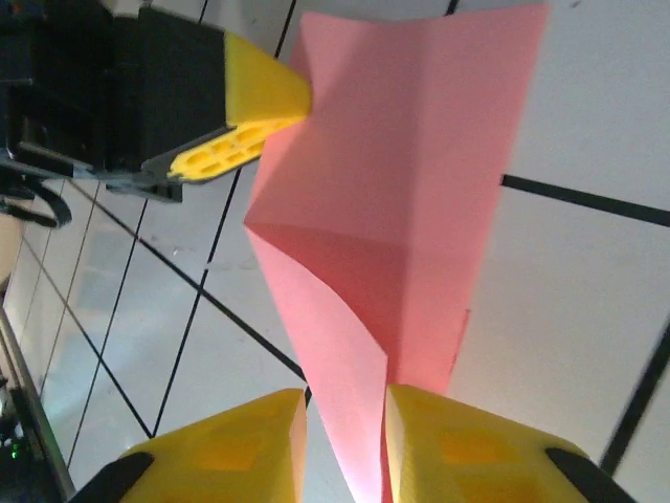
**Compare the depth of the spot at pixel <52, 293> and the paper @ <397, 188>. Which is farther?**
the spot at pixel <52, 293>

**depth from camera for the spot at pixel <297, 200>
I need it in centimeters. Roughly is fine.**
18 centimeters

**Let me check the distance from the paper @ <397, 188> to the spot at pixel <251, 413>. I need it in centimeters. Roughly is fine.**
10 centimeters

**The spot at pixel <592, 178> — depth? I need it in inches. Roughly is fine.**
5 inches

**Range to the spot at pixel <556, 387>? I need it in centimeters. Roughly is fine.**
12 centimeters

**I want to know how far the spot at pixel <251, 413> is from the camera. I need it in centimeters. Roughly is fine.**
8 centimeters

